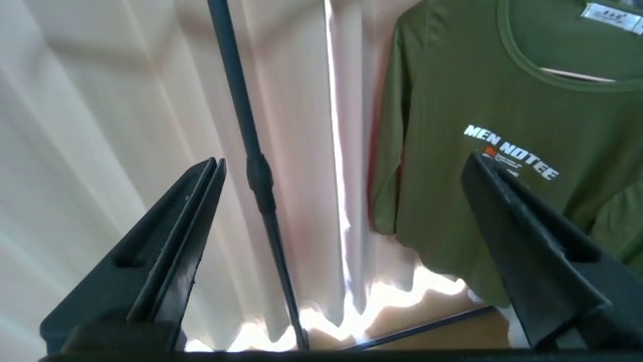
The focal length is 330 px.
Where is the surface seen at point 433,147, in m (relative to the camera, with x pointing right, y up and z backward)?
(0.211, 0.067, -0.597)

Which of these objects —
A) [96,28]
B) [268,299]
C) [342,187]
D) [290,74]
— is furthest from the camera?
[268,299]

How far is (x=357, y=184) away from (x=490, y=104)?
31.6cm

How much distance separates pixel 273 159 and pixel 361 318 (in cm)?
70.2

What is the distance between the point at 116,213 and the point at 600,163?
83.7 centimetres

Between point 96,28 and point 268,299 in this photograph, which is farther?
point 268,299

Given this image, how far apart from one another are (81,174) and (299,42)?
1.548 ft

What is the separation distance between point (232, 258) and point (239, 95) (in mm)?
602

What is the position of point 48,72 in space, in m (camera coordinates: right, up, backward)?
(-0.377, 0.155, -0.451)

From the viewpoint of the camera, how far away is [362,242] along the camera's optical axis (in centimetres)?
86.5

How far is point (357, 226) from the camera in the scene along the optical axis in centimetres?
81.8

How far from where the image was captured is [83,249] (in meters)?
0.708

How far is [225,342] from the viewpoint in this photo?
3.695ft

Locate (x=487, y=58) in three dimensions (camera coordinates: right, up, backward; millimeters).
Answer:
(240, 177, -457)

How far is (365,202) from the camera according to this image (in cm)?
78.4

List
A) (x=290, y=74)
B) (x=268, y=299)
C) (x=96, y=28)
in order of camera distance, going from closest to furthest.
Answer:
(x=96, y=28) → (x=290, y=74) → (x=268, y=299)

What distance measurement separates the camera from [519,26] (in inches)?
16.41

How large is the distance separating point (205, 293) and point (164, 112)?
0.556 meters

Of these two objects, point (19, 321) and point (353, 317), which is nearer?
point (19, 321)

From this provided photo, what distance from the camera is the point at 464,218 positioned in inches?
25.16

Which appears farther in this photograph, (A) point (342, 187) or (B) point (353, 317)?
(B) point (353, 317)

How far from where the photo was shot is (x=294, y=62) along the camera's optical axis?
0.548 metres

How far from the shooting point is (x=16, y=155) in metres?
0.543
